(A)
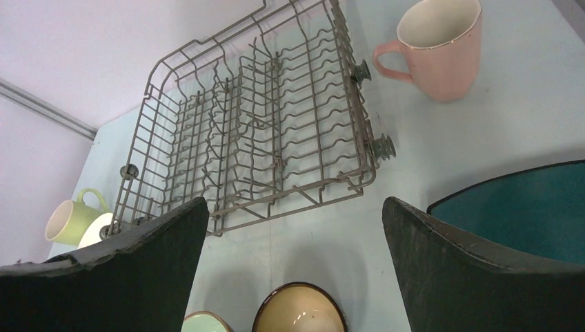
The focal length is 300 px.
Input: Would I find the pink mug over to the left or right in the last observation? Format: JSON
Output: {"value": "right"}
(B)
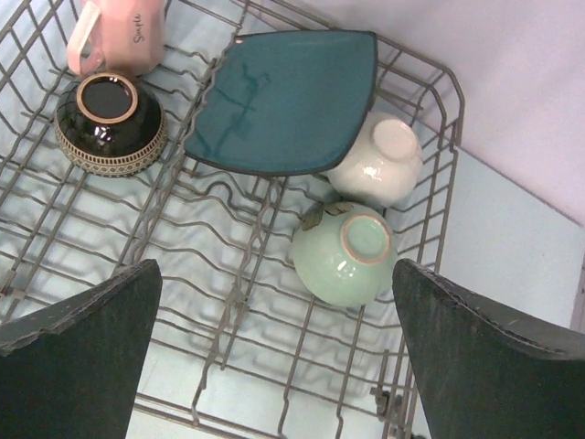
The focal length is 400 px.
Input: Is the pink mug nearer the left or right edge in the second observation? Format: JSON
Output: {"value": "left"}
